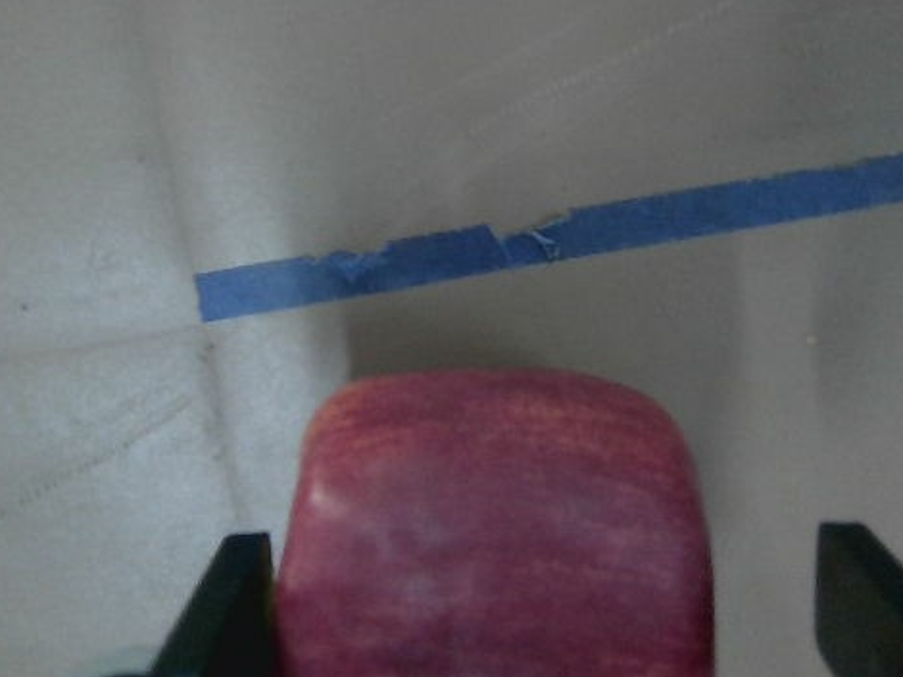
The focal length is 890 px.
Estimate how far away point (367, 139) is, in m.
0.176
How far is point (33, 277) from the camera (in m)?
0.178
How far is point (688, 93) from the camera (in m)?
0.176
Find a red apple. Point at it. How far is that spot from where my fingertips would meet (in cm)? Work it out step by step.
Where the fingertips would meet: pixel (538, 547), depth ≈ 16.0 cm
Red apple: pixel (496, 527), depth ≈ 13.4 cm
Forward = object depth − fingertip depth = 13.4 − 16.0 = -2.6 cm
Right of the fingertips ≈ -0.8 cm
Down from the fingertips ≈ -1.2 cm
Distance = √(forward² + right² + down²) = √((-2.6)² + (-0.8)² + (-1.2)²) = 3.0 cm
